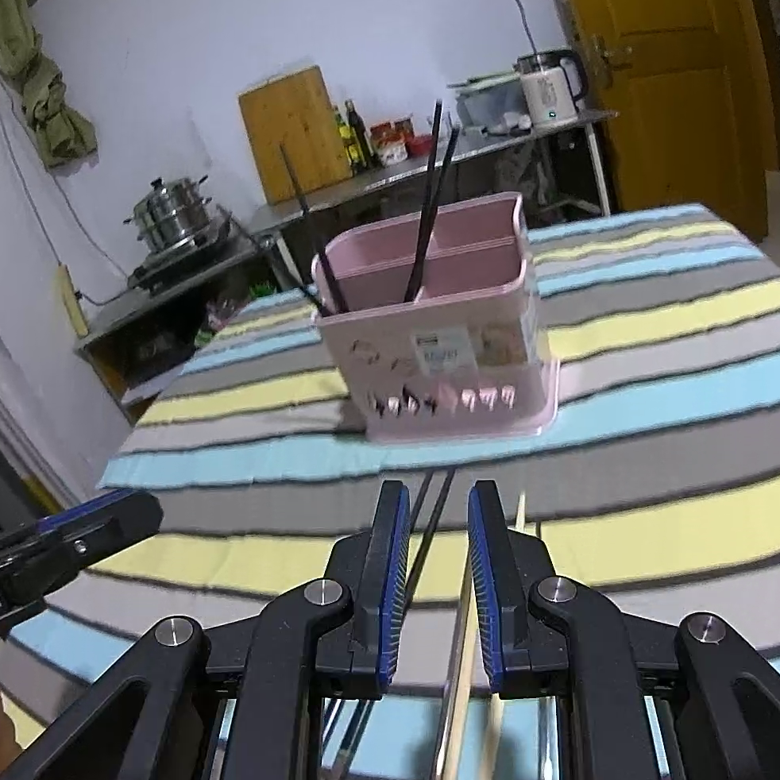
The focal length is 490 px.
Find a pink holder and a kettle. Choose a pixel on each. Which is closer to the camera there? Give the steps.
Pink holder: pixel (453, 362), depth ≈ 31.1 cm
Kettle: pixel (546, 83), depth ≈ 123.0 cm
Comparison: 31.1 < 123.0
Closer to the camera: pink holder
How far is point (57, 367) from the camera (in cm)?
112.1
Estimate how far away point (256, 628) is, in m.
0.068
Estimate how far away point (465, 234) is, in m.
0.350
